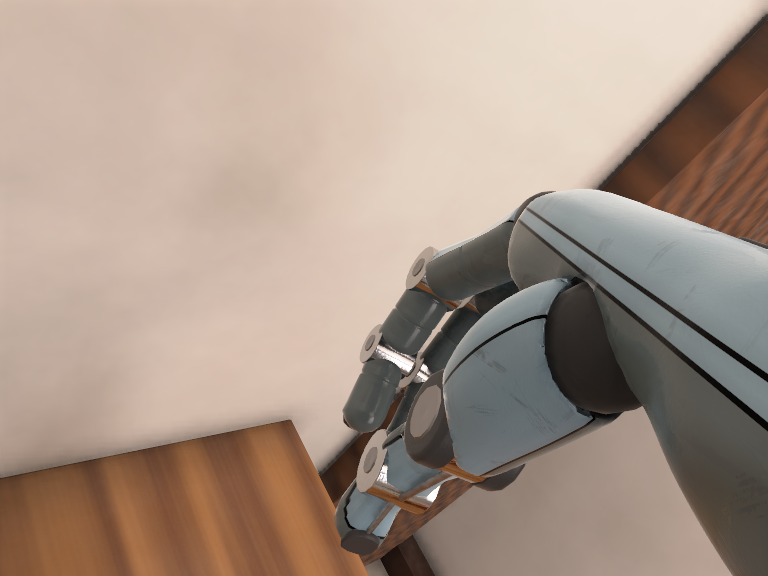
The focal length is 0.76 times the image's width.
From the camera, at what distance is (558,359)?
105mm

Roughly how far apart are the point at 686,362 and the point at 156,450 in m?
0.48

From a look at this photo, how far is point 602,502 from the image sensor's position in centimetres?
118.9

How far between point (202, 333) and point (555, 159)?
0.962 feet

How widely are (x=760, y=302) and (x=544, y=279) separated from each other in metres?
0.06

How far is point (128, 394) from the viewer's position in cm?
40.8

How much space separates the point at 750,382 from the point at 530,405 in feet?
0.16

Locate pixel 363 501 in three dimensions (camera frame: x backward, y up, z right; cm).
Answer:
(-16.9, -6.1, -0.6)

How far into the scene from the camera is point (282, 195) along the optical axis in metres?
0.33

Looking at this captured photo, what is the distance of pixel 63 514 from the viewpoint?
41.2 centimetres

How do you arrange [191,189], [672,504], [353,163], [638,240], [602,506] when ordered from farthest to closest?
[602,506]
[672,504]
[353,163]
[191,189]
[638,240]

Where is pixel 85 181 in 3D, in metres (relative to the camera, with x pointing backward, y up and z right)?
(-0.259, 0.047, -0.131)

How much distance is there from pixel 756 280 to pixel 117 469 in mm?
479

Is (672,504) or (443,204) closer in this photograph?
(443,204)

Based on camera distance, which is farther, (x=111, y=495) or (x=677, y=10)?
(x=111, y=495)

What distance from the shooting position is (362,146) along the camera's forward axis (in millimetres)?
334

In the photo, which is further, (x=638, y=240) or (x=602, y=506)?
(x=602, y=506)

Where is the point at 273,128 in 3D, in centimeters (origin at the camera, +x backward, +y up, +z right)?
(-29.0, 7.8, -5.4)

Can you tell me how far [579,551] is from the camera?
48.05 inches

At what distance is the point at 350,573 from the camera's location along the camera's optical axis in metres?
0.51

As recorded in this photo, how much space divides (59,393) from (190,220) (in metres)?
0.15

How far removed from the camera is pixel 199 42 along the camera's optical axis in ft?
0.78

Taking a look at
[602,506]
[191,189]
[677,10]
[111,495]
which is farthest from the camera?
[602,506]
